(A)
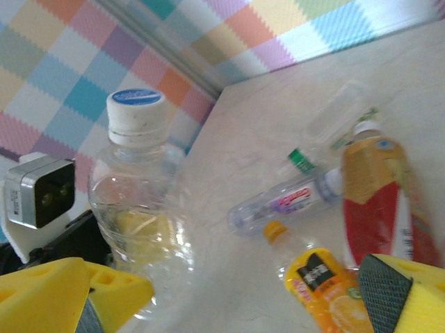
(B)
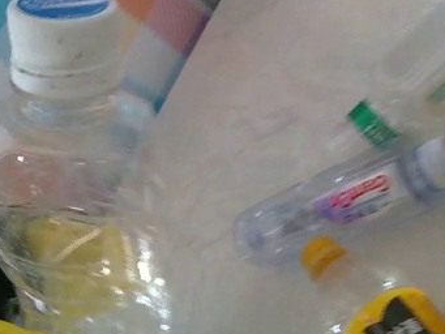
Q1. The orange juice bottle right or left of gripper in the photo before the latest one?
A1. right

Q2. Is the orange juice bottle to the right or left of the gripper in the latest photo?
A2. right

